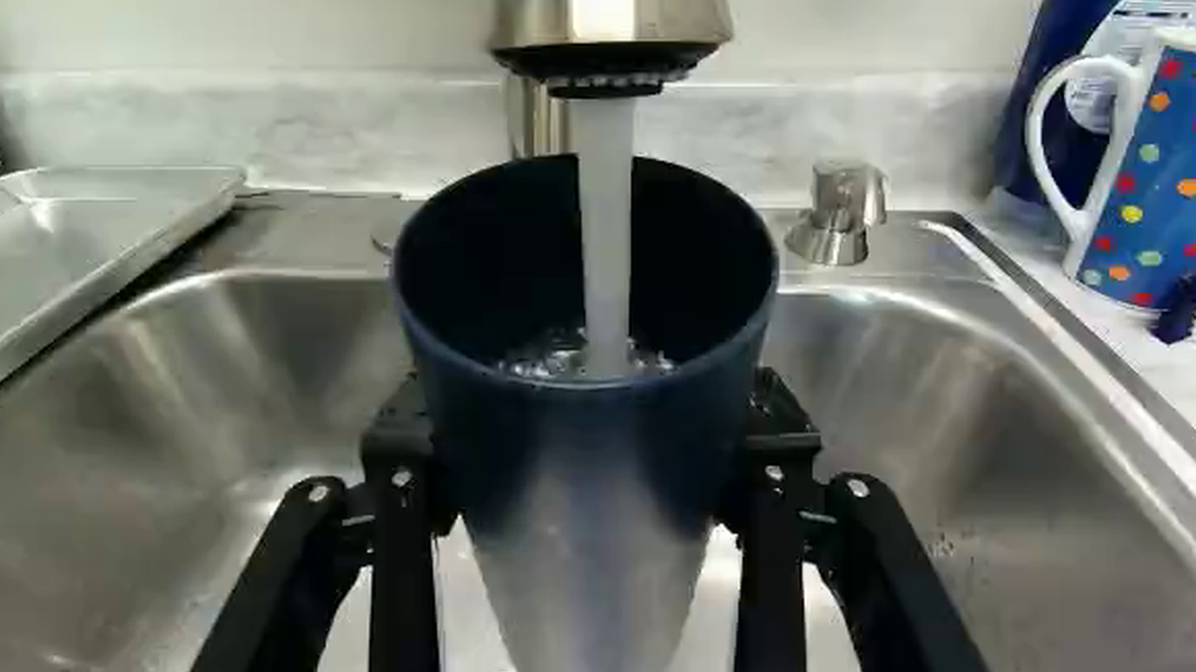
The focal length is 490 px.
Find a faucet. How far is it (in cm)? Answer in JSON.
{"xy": [827, 233], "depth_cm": 33.3}
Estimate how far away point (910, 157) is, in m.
0.390
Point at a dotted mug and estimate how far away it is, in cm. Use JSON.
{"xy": [1149, 223], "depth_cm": 26.7}
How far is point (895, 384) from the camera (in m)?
0.324
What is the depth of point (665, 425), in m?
0.078
